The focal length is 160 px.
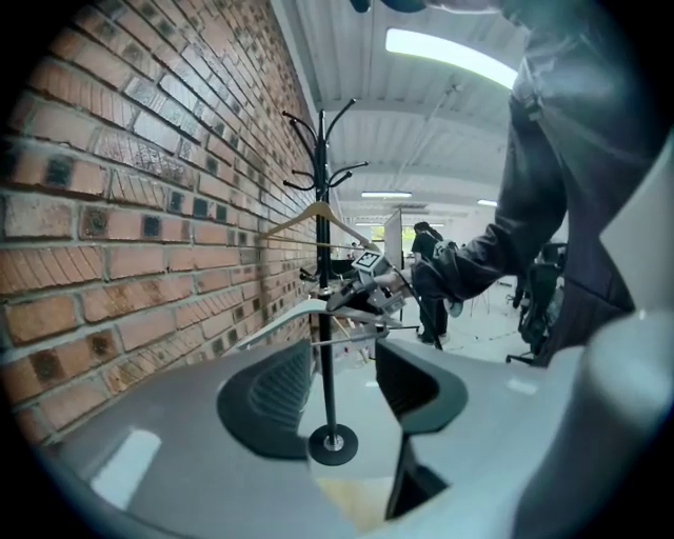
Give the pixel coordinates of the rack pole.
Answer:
[324, 347]

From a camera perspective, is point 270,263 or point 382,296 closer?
point 382,296

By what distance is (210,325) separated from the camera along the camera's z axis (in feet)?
1.050

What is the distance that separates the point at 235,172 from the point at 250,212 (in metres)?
0.144

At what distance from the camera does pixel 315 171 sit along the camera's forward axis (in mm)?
519

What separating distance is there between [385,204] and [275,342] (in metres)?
4.190

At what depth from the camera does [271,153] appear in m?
0.598

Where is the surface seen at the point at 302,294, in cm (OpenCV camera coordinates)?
(-26.2, 21.1, 111.3)

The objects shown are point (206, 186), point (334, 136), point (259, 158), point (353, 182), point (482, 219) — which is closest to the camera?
point (206, 186)

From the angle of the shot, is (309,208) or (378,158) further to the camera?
(378,158)

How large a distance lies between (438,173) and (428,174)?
0.849 feet

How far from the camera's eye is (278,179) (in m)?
0.697

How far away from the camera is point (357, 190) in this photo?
3.622 metres

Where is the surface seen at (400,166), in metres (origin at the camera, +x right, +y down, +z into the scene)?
(1.160, -1.857, 2.604)

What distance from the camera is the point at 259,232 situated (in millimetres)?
571

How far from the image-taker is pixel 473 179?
8.662 feet

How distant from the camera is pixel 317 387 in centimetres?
110.3

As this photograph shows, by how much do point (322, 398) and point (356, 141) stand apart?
10.143ft
